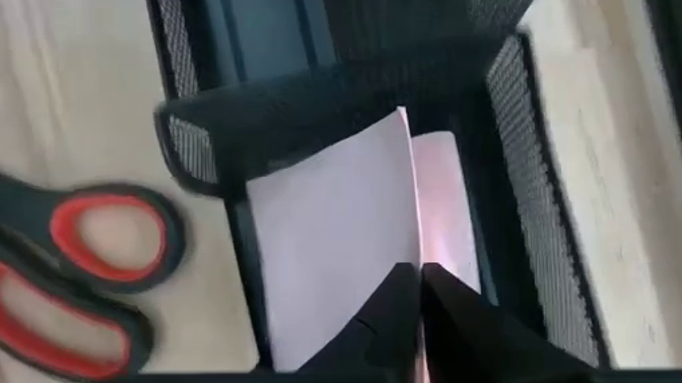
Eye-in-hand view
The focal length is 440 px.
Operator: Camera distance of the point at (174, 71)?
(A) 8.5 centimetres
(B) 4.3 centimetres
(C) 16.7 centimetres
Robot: C
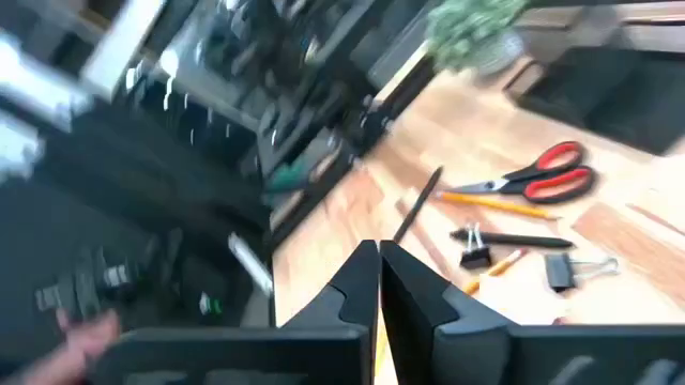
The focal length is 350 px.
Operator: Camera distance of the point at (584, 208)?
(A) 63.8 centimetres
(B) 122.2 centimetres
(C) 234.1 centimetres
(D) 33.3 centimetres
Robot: D
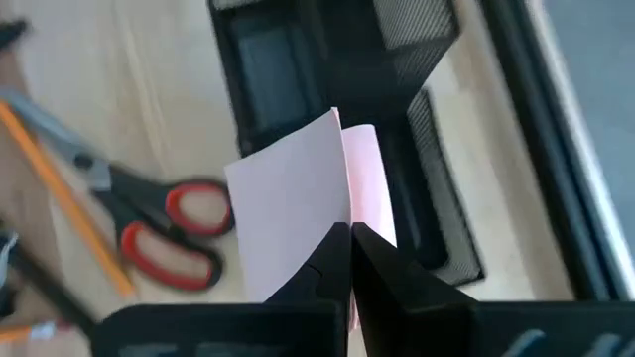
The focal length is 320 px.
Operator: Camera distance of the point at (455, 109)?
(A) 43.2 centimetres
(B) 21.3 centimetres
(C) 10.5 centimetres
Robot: B
